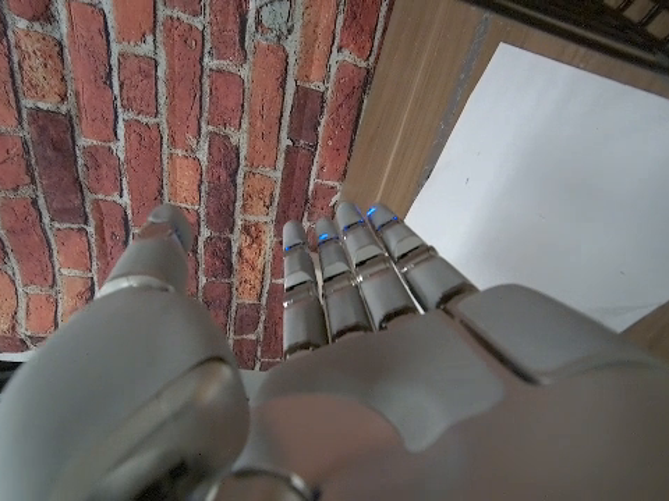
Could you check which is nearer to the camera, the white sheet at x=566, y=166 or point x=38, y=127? The white sheet at x=566, y=166.
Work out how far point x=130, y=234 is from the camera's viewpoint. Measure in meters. ~0.59 meters.
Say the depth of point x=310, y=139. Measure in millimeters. ~596 millimeters.
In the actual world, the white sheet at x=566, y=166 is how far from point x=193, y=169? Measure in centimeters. ~55 centimeters.
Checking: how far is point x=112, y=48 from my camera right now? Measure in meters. ~0.46 meters.
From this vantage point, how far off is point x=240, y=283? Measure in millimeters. ~687 millimeters.
